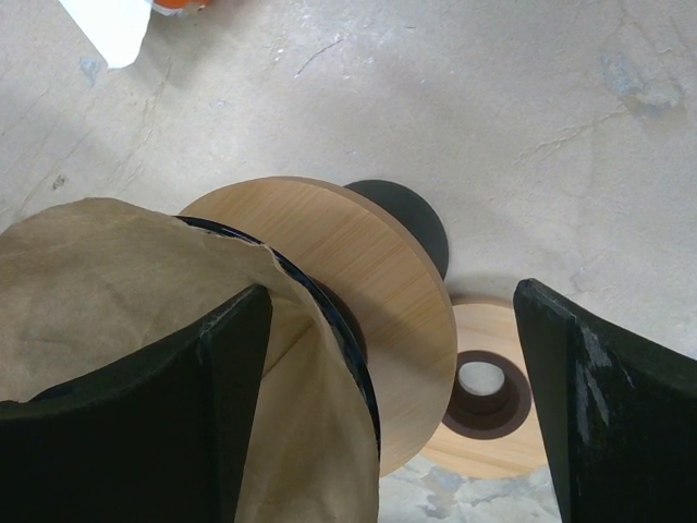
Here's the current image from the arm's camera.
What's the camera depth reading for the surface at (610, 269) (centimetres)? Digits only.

26.2

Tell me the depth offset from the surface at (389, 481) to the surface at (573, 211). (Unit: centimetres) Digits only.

-8.8

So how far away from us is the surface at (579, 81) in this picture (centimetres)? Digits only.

24.2

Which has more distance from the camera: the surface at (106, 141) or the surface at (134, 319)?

surface at (106, 141)

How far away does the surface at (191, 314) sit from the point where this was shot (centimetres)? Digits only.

11.6

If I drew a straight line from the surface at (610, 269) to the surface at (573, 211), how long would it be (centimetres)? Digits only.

4.1

